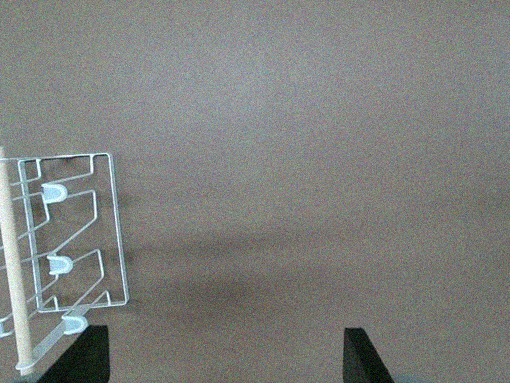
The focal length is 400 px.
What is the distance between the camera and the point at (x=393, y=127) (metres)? Somewhere near 0.582 metres.
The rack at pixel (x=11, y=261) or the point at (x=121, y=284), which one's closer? The rack at pixel (x=11, y=261) is nearer.
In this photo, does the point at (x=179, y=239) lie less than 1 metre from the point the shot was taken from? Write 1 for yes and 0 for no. 1
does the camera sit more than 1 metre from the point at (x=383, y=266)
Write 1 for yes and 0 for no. 0
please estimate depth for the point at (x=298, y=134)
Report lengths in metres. 0.577 metres, roughly.
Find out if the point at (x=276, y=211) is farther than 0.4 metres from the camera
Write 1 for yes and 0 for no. 1
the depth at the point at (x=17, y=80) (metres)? Somewhere near 0.553 metres.
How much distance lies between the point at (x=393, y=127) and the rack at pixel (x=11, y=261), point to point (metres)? Around 0.516 metres.
